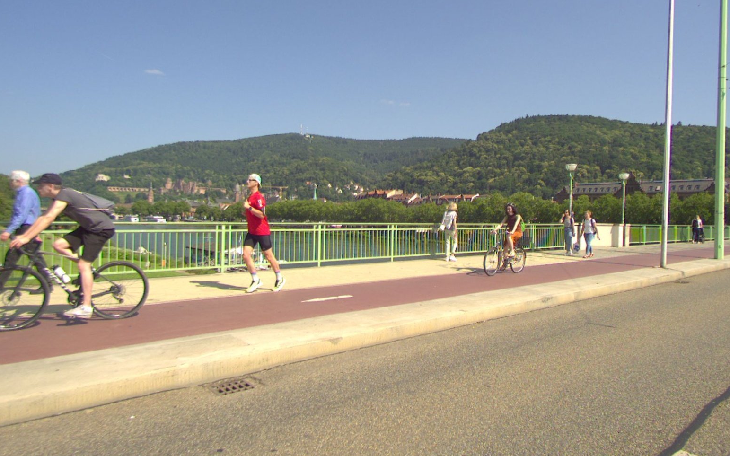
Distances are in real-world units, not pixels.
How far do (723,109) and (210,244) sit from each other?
19.0m

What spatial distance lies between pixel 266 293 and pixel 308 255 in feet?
11.3

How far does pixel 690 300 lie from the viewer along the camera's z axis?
30.0ft

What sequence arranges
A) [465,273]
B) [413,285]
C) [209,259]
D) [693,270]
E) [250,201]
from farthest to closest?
[693,270]
[465,273]
[209,259]
[413,285]
[250,201]

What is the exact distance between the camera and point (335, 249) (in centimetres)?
1186

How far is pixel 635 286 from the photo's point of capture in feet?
35.4

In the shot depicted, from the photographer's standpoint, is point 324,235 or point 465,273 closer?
point 465,273

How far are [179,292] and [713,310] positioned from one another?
9.03m

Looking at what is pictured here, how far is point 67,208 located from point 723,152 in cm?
2097

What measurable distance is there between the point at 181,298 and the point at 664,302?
8.64m

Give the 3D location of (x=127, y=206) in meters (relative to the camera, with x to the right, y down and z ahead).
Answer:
(-2.89, -0.25, 5.74)

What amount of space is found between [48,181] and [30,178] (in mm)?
2397

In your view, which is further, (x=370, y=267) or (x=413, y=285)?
(x=370, y=267)

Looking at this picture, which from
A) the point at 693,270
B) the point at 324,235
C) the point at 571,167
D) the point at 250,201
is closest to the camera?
the point at 250,201

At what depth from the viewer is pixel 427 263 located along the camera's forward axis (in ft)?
41.8

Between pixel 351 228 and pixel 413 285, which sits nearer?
pixel 413 285

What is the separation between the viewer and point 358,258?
485 inches

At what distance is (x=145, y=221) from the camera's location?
353 inches

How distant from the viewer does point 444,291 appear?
27.6 feet

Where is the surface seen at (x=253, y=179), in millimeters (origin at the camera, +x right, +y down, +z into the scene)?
(-1781, -746, 7511)

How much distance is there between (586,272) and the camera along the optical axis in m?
11.8

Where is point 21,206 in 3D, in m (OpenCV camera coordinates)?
(-5.10, -0.31, 7.04)

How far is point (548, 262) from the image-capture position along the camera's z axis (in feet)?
45.0
